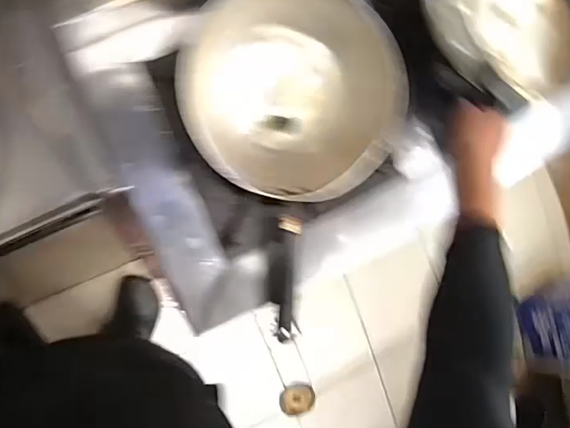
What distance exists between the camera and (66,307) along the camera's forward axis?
53.28 inches

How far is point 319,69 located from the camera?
0.660 meters

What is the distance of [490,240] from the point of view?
49.9 cm

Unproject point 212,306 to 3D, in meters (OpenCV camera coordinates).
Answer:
(-0.096, 0.125, 0.660)

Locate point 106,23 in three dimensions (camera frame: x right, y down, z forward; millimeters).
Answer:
(-246, -277, 645)

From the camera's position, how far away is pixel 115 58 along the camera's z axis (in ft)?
2.157

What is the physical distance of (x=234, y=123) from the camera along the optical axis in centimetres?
68.7

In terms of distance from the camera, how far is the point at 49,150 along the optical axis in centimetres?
53.3

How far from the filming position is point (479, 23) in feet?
2.214

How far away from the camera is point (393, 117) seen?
655 millimetres

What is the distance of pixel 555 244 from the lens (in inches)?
68.94

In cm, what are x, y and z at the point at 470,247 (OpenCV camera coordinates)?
(20.2, 3.5, 51.2)

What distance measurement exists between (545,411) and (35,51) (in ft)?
6.150
